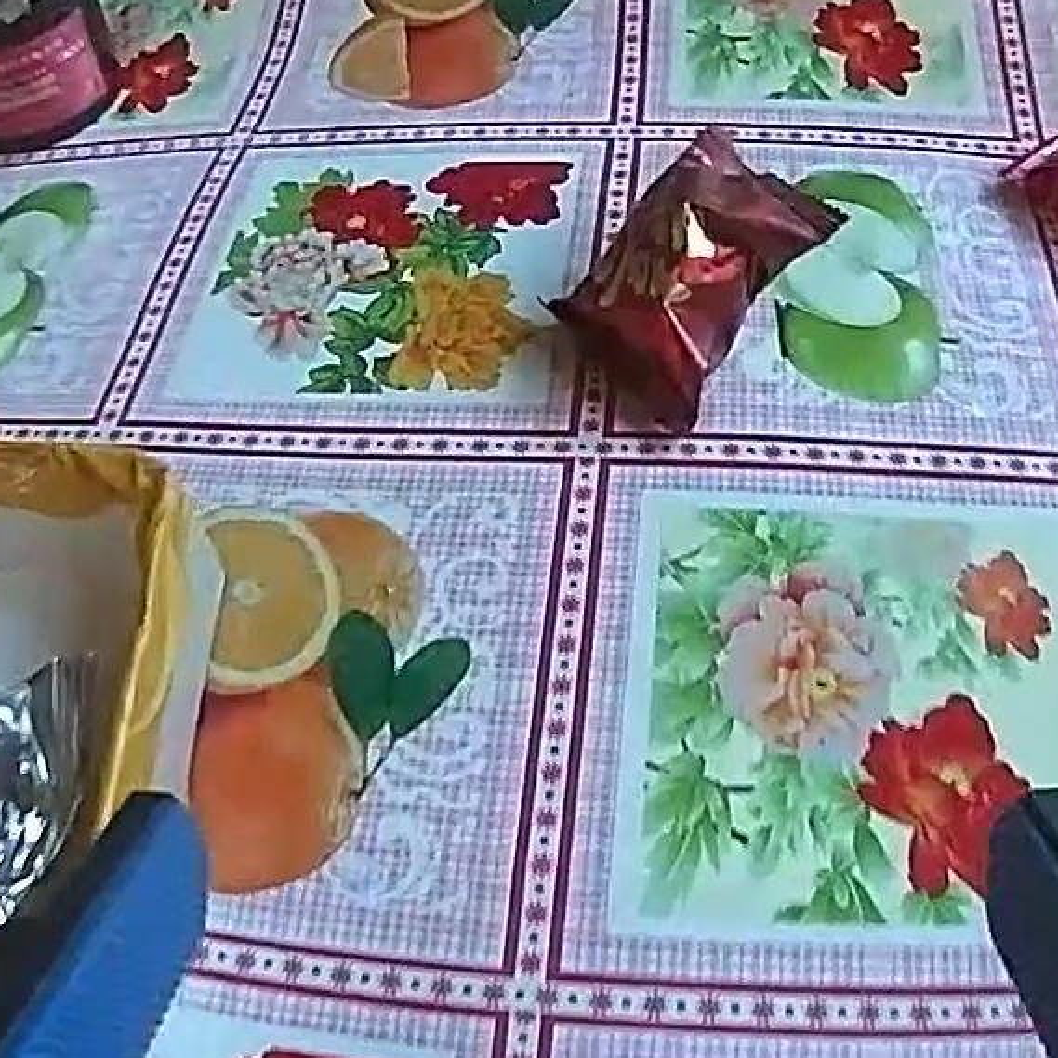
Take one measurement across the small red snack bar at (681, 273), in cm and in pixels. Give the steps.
Actual size ≈ 3.4 cm
Opposite edges: (620, 228), (741, 318)
Size in pixels = √((741 - 620)² + (318 - 228)²) = 151 px
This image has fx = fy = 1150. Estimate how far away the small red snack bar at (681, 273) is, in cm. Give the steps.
Depth = focal length × actual size / size in pixels = 1150 × 3.4 / 151 = 25.9 cm
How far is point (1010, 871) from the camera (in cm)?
9.9
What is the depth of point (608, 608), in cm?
23.0
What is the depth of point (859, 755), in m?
0.209
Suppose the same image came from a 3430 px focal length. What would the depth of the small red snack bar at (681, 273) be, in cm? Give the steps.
Depth = focal length × actual size / size in pixels = 3430 × 3.4 / 151 = 77.2 cm
